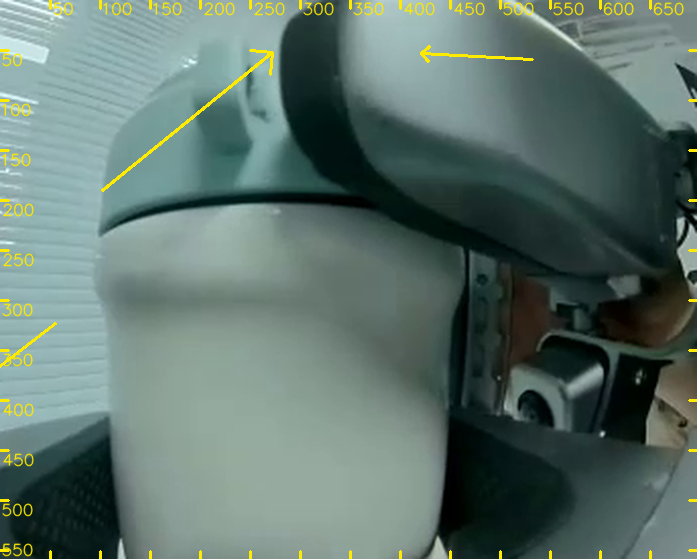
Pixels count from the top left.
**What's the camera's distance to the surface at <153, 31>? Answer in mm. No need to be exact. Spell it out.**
Four hundred forty millimetres

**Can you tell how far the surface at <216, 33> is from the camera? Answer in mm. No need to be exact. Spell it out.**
Five hundred eighty-six millimetres

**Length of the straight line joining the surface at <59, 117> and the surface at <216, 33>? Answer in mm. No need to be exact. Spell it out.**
Four hundred seventy-nine millimetres

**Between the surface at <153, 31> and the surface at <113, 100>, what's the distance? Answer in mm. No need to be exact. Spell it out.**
Two hundred seventeen millimetres

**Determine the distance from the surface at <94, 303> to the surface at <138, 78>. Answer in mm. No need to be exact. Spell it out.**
Four hundred thirty-seven millimetres

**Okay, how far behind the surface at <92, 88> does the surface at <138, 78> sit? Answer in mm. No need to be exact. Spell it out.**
Seventy-six millimetres

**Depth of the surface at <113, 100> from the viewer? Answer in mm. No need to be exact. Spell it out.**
Three hundred eighty-three millimetres

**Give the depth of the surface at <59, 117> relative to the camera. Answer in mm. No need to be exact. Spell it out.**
Three hundred six millimetres

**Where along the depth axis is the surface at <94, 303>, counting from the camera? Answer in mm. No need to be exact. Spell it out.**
Three hundred sixty-six millimetres

